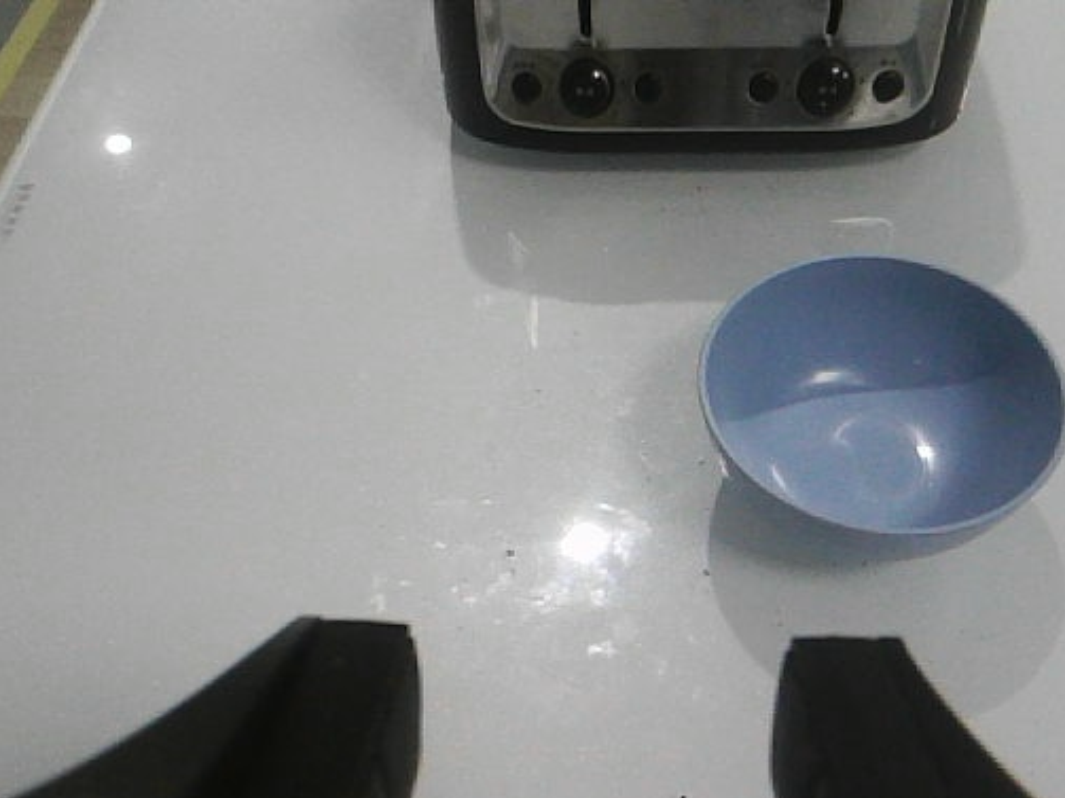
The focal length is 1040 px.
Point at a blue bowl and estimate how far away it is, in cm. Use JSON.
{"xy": [877, 390], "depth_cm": 44.3}
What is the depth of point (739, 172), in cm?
53.8
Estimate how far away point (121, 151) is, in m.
0.564
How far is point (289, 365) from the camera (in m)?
0.472
